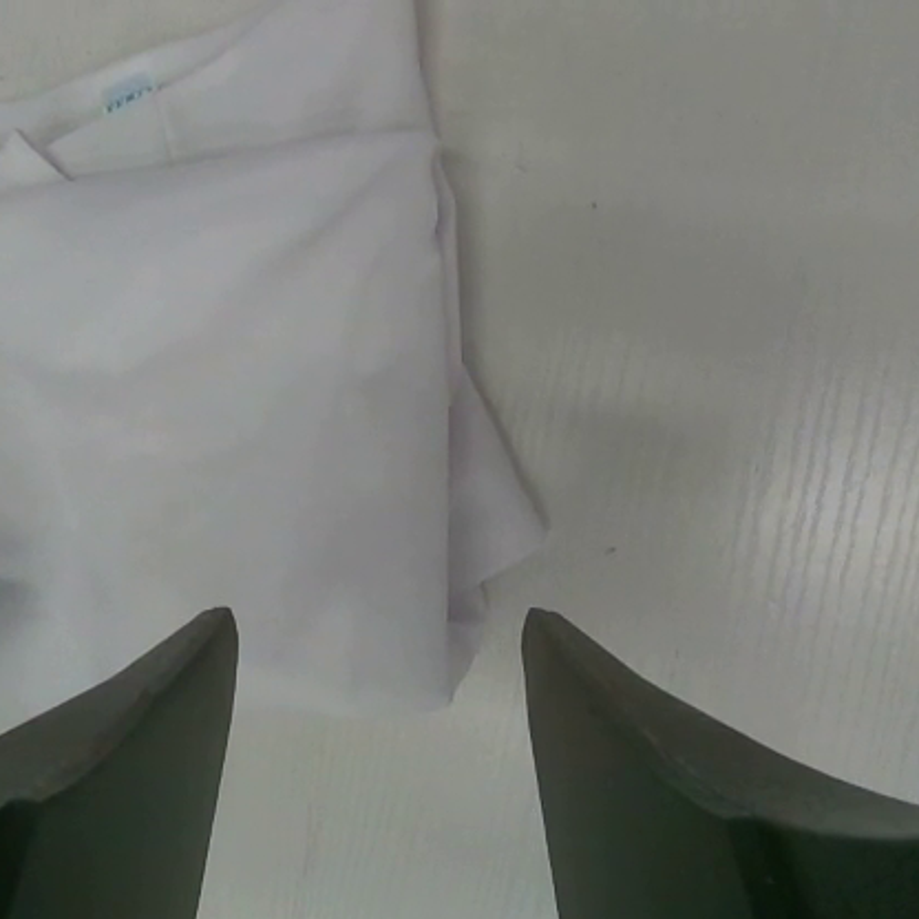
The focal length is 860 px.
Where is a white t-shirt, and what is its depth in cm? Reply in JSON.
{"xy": [168, 325], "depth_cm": 29.9}
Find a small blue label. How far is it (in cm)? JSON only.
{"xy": [124, 93], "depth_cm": 29.4}
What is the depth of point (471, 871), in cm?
28.8
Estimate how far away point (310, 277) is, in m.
0.278
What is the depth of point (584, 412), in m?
0.254
